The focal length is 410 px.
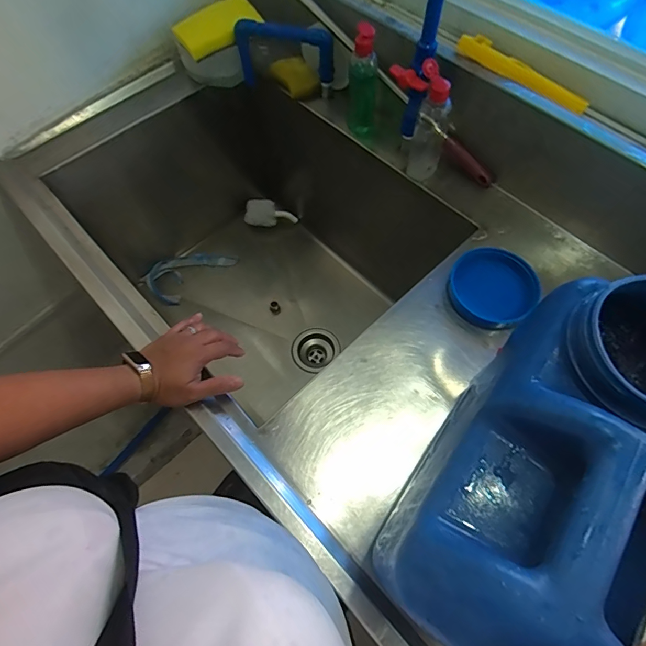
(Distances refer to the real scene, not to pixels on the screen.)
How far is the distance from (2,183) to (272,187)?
22.89 inches

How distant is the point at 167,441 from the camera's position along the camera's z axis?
132.8 cm

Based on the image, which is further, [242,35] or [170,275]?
[170,275]

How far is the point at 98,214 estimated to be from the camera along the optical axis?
853 millimetres

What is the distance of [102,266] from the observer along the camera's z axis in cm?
63.6

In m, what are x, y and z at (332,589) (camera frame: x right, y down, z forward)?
(0.009, 0.276, 0.426)

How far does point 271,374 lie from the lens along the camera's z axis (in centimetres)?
100.0

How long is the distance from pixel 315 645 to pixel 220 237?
3.356ft

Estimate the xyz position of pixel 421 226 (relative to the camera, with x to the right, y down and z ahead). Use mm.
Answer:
(266, -259, 1123)

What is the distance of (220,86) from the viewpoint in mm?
834

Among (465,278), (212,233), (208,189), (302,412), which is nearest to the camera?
(302,412)

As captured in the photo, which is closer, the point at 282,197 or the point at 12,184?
the point at 12,184

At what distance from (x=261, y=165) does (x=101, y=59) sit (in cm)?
38.4

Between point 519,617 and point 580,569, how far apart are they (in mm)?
44

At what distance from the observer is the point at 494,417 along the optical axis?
1.067 feet

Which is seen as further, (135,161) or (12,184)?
(135,161)

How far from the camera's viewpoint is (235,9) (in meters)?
0.74

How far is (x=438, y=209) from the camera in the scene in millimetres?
1092

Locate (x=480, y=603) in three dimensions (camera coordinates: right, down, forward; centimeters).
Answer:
(9.1, 16.2, 23.8)

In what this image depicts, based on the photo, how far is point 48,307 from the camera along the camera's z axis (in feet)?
3.22

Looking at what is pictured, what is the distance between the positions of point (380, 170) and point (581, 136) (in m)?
0.57

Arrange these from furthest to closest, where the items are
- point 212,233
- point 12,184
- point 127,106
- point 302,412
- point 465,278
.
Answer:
point 212,233 → point 127,106 → point 12,184 → point 465,278 → point 302,412

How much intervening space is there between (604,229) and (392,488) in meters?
0.50
